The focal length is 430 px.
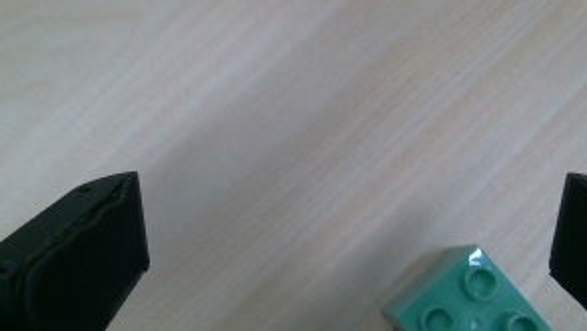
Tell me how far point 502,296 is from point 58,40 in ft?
0.541

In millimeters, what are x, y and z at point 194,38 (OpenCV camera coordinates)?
(-35, -45, 155)

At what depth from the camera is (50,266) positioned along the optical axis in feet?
0.210

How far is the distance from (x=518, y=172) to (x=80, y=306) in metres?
0.134

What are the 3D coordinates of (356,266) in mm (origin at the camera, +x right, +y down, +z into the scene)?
(20, 32, 136)

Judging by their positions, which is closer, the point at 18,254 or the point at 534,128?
the point at 18,254

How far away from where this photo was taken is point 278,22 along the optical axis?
0.514 ft

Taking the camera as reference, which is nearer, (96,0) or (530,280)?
(530,280)

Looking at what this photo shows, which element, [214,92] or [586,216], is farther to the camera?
[214,92]

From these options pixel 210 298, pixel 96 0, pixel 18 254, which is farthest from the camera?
pixel 96 0

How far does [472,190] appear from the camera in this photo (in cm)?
14.2

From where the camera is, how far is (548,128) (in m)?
0.147

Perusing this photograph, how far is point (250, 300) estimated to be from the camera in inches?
5.28

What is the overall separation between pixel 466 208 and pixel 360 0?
8.4cm

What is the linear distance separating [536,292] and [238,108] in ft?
0.375

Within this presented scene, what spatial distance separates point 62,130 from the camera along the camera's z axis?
0.147 meters

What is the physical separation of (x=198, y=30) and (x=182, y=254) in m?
0.078

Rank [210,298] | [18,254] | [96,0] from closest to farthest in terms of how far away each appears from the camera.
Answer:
[18,254] < [210,298] < [96,0]

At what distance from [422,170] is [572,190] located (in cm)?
6.0

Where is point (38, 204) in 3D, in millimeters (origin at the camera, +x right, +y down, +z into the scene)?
(-81, 12, 141)

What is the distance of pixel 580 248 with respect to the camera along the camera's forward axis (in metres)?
0.084

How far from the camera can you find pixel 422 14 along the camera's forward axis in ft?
0.518

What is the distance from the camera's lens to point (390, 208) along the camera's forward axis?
0.462 ft
